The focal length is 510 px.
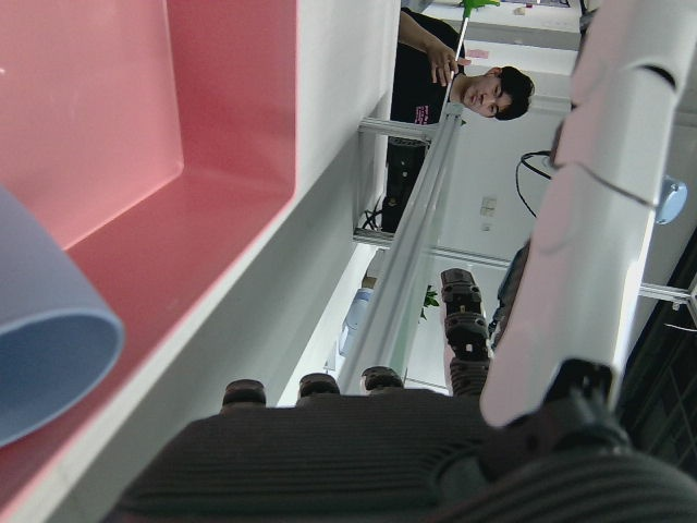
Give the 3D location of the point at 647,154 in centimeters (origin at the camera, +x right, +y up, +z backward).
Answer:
(4.6, 1.7, -7.9)

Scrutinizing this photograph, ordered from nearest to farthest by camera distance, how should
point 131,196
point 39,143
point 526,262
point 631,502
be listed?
point 631,502, point 526,262, point 39,143, point 131,196

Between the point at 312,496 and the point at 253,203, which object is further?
the point at 253,203

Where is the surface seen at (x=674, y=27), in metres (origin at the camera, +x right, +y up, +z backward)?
(0.054, 0.040, -0.084)

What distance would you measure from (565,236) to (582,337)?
1.6cm

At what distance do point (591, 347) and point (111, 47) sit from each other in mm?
305

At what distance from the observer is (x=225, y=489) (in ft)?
0.247

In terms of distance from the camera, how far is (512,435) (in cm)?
7.4

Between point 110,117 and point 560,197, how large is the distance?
0.291 metres

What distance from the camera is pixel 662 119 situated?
3.19 inches

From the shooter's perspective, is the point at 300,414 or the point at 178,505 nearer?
the point at 178,505

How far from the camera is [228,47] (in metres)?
0.332

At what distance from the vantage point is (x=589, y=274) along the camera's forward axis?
0.075 m

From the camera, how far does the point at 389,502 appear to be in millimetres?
72

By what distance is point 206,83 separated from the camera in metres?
0.348

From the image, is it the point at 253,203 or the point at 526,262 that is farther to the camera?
the point at 253,203

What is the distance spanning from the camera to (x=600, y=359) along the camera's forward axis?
7.3 centimetres

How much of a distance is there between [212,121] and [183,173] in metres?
0.051

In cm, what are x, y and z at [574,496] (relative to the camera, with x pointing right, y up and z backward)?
(2.7, -2.8, -6.1)

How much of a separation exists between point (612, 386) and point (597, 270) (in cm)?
1.7

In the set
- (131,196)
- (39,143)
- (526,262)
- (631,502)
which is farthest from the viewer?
(131,196)

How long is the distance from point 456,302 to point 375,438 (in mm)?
145

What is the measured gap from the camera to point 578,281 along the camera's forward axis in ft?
0.247
